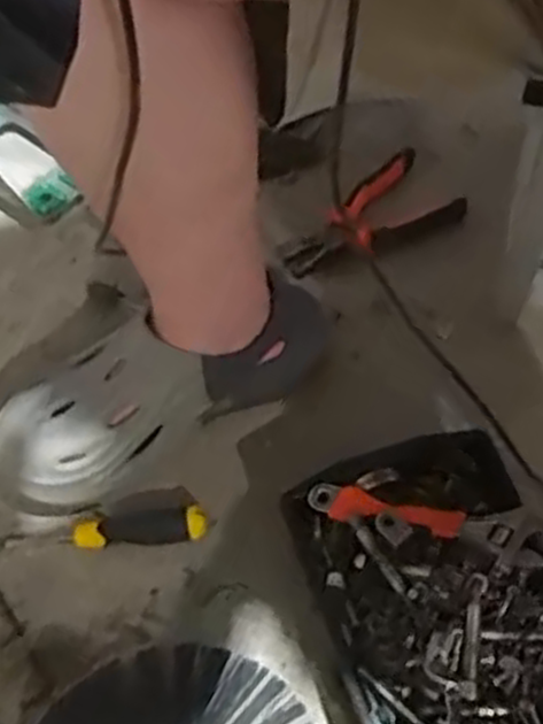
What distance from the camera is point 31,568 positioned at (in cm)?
72.5

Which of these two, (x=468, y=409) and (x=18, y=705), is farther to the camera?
(x=468, y=409)

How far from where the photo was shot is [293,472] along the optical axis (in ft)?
2.541

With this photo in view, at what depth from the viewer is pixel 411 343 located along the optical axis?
0.855 meters

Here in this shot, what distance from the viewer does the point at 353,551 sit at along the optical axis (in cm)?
65.6

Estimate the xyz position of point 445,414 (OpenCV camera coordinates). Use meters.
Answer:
(0.159, 0.048, 0.794)

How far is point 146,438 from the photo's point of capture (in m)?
0.731

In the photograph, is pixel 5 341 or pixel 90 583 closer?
pixel 90 583

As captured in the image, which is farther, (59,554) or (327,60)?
(59,554)

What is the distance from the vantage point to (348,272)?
0.873 meters

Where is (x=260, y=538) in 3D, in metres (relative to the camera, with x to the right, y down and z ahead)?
(-0.010, 0.148, 0.735)

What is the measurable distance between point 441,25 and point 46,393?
0.418 metres

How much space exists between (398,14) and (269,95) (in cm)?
9.3

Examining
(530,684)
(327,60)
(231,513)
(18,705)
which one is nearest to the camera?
(327,60)

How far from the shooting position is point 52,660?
0.683 meters

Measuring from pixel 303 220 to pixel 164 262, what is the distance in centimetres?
40.1

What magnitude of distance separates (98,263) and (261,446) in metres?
0.261

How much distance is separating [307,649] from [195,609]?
3.80 inches

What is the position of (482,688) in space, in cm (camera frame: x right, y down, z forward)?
(14.9, 23.1, 59.5)

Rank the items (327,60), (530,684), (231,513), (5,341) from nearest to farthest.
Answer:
(327,60)
(530,684)
(231,513)
(5,341)

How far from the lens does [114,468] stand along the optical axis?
72.7 cm

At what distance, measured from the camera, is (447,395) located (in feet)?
2.629

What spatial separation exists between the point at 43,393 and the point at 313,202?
1.263 feet
